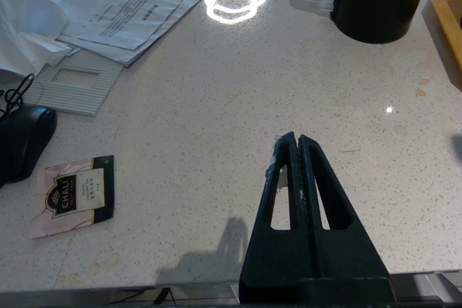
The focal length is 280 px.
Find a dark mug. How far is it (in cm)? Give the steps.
Pixel: (371, 18)
Endpoints: (331, 19), (411, 19)
Size in pixels = 411 - 331 = 80 px
Real size ≈ 12.8 cm
Distance = focal length · real size / size in pixels = 280 · 12.8 / 80 = 44.8 cm
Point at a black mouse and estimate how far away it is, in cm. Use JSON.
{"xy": [24, 128], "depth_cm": 35.9}
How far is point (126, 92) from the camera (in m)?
0.420
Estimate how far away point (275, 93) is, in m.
0.419
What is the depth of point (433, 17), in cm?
50.3
